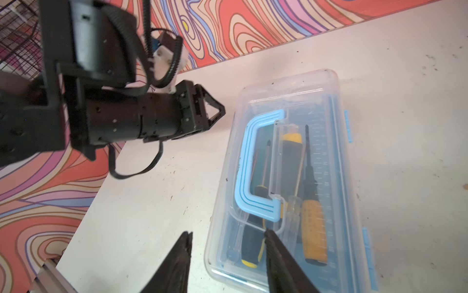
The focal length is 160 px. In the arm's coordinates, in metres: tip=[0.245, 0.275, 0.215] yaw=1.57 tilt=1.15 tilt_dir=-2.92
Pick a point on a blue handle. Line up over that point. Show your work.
Blue handle: at (265, 208)
Going straight down, the gripper lands at: (283, 259)
Error right in the picture: about 0.009 m (measured in the arm's xy plane; from this camera angle, the point appears left of the landing spot)
Error up in the picture: about 0.038 m
Picture right, in the arm's axes = (cos(yaw), sin(yaw)) = (cos(1.57), sin(1.57)) = (0.001, 1.000)
Picture up, in the arm's axes = (-sin(yaw), cos(yaw)) = (-1.000, 0.001)
Move = error right * picture right + error up * picture up = 0.009 * (0.001, 1.000) + 0.038 * (-1.000, 0.001) = (-0.038, 0.009) m
New position = tip + move = (0.245, 0.275) + (-0.038, 0.009) = (0.207, 0.284) m
Distance to move = sqrt((-0.038)^2 + 0.009^2) = 0.039 m
Lined up to begin with (within 0.02 m)? 0.039 >= 0.02, so no
